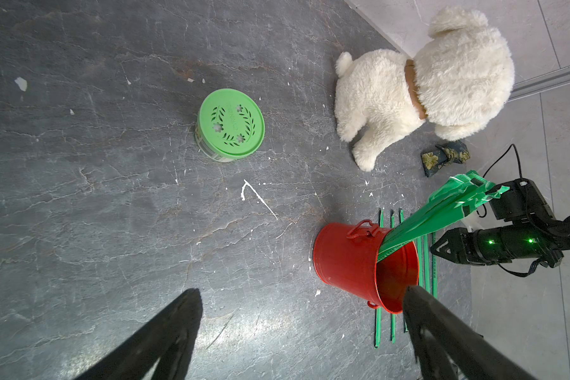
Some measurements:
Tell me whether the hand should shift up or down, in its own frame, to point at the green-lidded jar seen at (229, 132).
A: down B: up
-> B
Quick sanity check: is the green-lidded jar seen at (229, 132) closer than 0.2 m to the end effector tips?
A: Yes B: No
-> A
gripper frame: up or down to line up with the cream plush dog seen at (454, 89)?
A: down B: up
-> B
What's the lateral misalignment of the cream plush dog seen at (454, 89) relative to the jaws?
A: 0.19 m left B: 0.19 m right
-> B
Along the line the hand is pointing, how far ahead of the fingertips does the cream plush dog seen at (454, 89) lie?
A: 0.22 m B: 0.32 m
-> A
